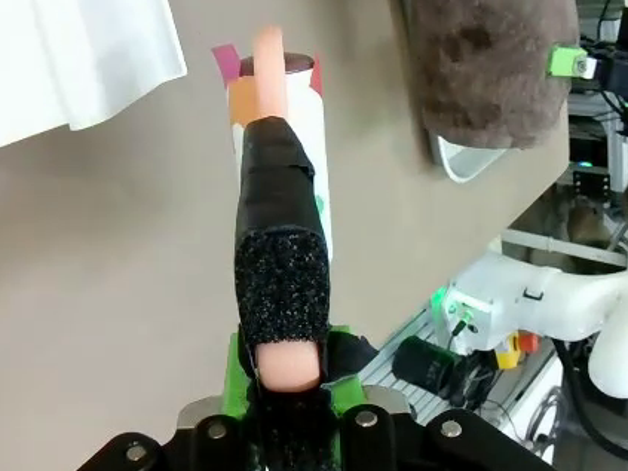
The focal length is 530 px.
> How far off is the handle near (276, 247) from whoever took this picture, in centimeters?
11.3 centimeters
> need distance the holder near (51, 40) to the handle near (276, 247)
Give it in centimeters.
21.4 centimeters
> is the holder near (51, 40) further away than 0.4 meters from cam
No
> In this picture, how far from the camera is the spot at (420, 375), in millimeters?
874 millimeters
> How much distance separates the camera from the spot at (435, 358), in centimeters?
86.2 centimeters
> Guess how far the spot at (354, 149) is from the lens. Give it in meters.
0.516 meters
